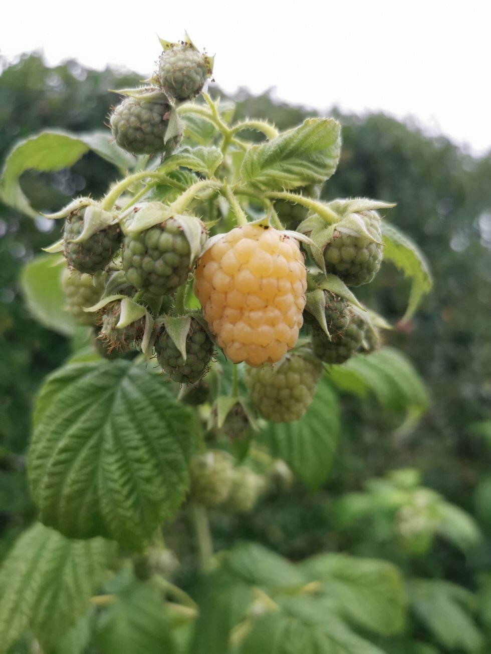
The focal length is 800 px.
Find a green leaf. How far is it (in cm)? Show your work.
Position in the image: (108, 451)
Opposite edges: (103, 361), (115, 539)
Apparent span = √((115 − 103)² + (539 − 361)²) = 178 px
Physical span ≈ 3.9 cm
Distance = focal length × physical span ÷ apparent span = 800 × 3.9 ÷ 178 = 17.5 cm
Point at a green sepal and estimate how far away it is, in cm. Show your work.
Position in the image: (357, 205)
Opposite edges: (328, 206), (394, 204)
Apparent span = √((394 − 328)² + (206 − 204)²) = 66 px
Physical span ≈ 1.3 cm
Distance = focal length × physical span ÷ apparent span = 800 × 1.3 ÷ 66 = 15.8 cm
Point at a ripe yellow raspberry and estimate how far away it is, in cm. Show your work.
Position in the image: (253, 292)
Opposite edges: (248, 225), (257, 366)
Apparent span = √((257 − 248)² + (366 − 225)²) = 141 px
Physical span ≈ 2.4 cm
Distance = focal length × physical span ÷ apparent span = 800 × 2.4 ÷ 141 = 13.6 cm
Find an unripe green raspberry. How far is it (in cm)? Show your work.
Position in the image: (158, 257)
Opposite edges: (130, 283), (196, 219)
Apparent span = √((196 − 130)² + (283 − 219)²) = 92 px
Physical span ≈ 1.6 cm
Distance = focal length × physical span ÷ apparent span = 800 × 1.6 ÷ 92 = 13.9 cm
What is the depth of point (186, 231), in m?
0.136
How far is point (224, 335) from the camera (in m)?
0.136
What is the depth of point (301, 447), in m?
0.231
